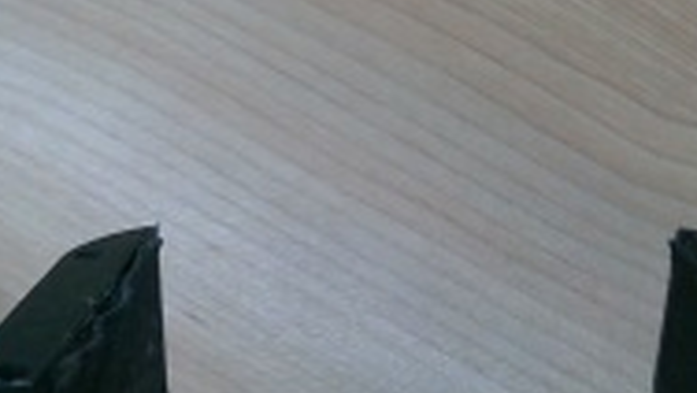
Distance of the spot at pixel column 335, row 305 from the lens?
Approx. 6.2 inches.
What's the distance from my viewpoint to the spot at pixel column 487, row 287?
Approx. 6.4 inches.
depth from camera for the spot at pixel column 658, row 246
Approx. 6.6 inches.
What distance separates the spot at pixel column 335, row 305 from the spot at pixel column 368, row 83?
Approx. 2.0 inches.
Tell me how far into the scene the spot at pixel column 12, row 131 sits, measured from the camera.
Approx. 6.6 inches.
